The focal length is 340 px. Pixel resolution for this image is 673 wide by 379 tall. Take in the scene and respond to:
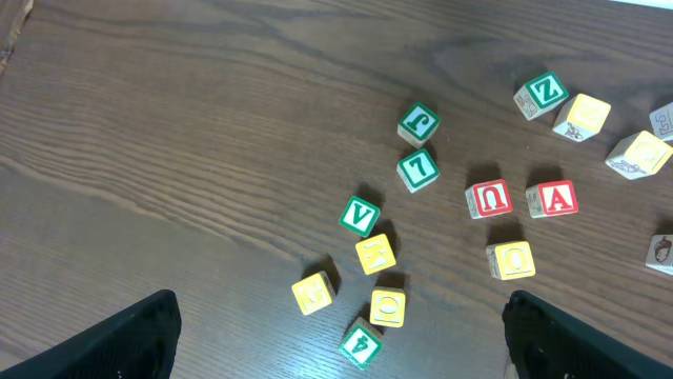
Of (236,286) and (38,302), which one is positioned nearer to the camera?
(236,286)

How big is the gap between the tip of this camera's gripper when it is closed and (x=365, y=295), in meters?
0.257

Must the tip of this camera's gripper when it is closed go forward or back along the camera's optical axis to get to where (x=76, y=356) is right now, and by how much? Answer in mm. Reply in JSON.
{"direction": "back", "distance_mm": 34}

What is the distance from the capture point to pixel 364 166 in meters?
0.360

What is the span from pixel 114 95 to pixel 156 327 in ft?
1.410

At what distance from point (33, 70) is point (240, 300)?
1.329 ft

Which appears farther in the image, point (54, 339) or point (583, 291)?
point (54, 339)

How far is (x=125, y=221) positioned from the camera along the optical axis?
38.7 cm

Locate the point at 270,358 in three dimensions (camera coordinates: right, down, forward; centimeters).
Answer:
(-6.9, 17.0, 34.4)

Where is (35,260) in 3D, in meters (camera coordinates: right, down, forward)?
(-0.354, 0.082, 0.394)

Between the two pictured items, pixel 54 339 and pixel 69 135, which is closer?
pixel 54 339

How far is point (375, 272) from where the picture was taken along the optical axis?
343 mm

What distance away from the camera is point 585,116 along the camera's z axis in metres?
0.310

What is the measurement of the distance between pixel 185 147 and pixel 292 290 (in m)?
0.207

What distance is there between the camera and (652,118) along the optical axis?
0.328 m

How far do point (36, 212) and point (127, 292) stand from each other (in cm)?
15.8

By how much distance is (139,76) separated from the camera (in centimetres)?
41.4

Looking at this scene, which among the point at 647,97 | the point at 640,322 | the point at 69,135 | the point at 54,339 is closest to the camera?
the point at 640,322

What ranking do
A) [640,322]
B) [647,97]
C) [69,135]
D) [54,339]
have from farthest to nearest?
[69,135]
[54,339]
[647,97]
[640,322]

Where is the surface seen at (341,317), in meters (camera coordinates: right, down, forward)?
(0.002, 0.127, 0.341)

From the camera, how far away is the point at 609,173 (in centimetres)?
32.8

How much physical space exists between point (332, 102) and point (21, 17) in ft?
1.429

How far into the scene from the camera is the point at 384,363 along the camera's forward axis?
32.9 cm

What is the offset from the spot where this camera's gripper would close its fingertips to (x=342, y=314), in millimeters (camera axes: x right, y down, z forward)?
(4, 90, 246)

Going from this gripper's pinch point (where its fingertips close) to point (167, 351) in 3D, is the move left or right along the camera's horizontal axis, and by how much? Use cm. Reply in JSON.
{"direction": "left", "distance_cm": 4.5}

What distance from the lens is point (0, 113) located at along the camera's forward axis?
0.432m

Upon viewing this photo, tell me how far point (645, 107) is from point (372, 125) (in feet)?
0.878
